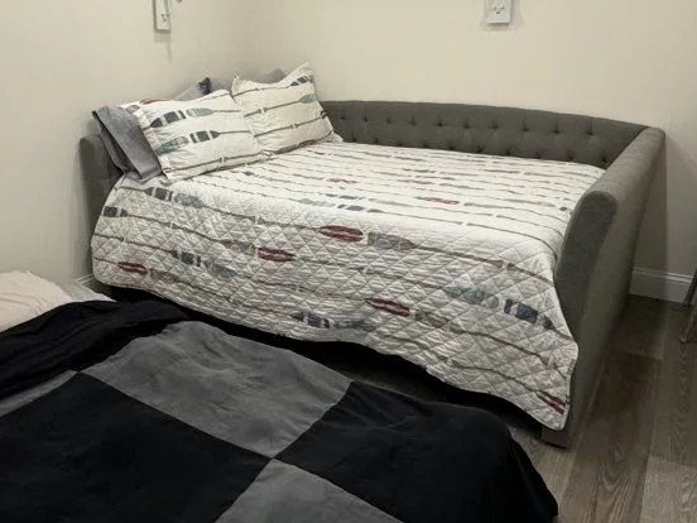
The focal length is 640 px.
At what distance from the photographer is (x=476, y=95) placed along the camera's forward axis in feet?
11.5

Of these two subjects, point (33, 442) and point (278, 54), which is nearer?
point (33, 442)

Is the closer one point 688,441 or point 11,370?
point 11,370

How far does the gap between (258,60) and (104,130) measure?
149cm

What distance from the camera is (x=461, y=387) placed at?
226cm

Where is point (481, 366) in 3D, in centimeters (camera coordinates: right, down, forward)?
(41, 33, 220)

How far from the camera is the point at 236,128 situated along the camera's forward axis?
3.11 m

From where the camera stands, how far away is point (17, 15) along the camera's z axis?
2.47 meters

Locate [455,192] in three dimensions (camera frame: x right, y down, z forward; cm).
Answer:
(42, -29, 267)

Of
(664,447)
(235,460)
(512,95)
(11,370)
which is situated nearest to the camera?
(235,460)

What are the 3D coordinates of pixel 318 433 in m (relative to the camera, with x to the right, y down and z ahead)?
(-0.08, 0.41, 1.63)

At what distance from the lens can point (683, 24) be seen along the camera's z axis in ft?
9.84

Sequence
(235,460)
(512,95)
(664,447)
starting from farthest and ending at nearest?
(512,95)
(664,447)
(235,460)

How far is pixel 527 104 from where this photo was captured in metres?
3.40

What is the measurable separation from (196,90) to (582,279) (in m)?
2.28

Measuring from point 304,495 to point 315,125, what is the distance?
259 cm

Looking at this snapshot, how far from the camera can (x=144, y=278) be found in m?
2.83

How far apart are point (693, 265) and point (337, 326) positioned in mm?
1907

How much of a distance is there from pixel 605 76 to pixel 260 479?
2.64 meters

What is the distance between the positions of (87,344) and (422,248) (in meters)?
1.13

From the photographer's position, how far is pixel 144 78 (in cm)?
317

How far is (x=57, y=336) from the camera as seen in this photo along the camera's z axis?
6.64ft

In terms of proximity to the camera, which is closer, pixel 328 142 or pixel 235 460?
pixel 235 460
